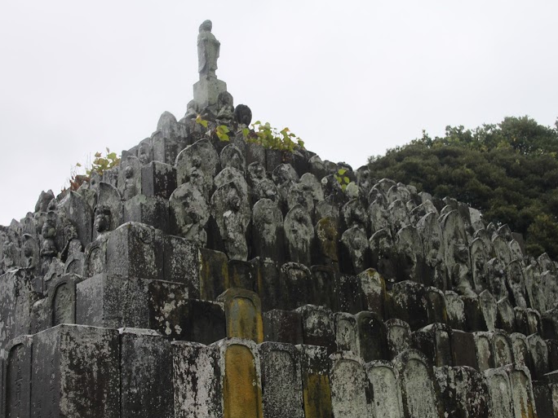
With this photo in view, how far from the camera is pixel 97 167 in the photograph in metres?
11.0

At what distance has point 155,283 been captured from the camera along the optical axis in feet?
24.9

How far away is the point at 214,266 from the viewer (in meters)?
8.48

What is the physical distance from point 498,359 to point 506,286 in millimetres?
2155

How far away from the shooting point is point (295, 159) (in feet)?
38.3

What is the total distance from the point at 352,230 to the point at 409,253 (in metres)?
1.00

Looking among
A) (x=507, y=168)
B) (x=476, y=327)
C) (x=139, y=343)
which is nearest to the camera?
(x=139, y=343)

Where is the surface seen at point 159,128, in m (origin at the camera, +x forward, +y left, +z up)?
(10.47, 1.51, 1.02)

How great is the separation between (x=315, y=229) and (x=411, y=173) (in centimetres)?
1213

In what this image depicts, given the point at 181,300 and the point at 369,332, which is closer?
the point at 181,300

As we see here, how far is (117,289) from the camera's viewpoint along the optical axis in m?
7.30

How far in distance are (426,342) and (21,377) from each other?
492cm

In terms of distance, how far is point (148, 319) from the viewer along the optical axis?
737 cm

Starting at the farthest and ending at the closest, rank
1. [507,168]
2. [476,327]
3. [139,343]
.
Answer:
[507,168], [476,327], [139,343]

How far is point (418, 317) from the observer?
10.2 meters

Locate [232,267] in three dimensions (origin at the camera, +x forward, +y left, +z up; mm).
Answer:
(8717, 485, -618)

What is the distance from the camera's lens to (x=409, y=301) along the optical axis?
33.4 ft

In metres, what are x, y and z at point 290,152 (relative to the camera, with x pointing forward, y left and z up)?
(11.66, -0.15, 0.79)

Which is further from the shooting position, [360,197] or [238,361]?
[360,197]

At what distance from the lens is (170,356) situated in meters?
6.83

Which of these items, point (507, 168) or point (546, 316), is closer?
point (546, 316)

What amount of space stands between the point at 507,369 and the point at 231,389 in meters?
3.44

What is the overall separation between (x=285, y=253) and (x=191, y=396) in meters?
3.09
